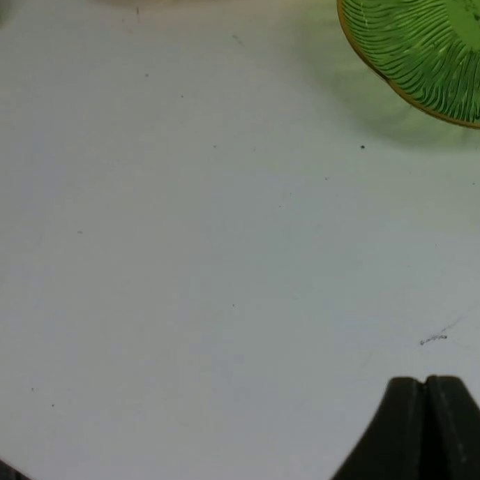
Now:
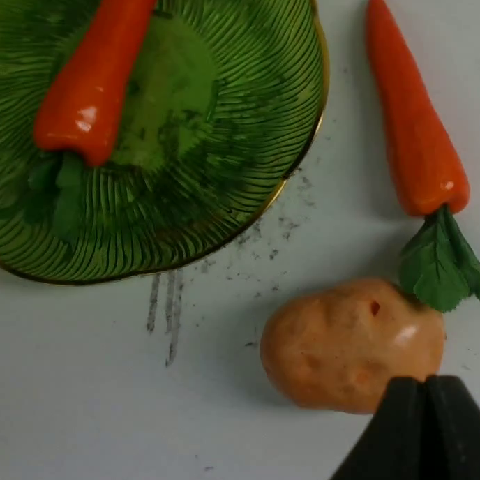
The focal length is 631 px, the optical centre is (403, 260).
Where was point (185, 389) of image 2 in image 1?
out of view
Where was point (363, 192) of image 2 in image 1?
out of view
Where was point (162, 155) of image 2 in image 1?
out of view
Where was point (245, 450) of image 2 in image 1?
out of view
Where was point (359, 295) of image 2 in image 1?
out of view
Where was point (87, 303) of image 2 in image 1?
[451, 165]
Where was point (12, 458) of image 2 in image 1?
[360, 279]
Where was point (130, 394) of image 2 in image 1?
[477, 246]
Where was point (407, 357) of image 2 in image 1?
out of view
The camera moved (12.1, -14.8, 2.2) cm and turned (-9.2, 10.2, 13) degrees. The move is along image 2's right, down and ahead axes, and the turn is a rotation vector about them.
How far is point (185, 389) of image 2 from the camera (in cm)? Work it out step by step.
Match in image 1: out of view, so can't triangulate
Depth by eye ≈ 36.0 cm
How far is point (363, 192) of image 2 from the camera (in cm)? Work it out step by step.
Match in image 1: out of view, so can't triangulate
Depth by eye ≈ 37.4 cm
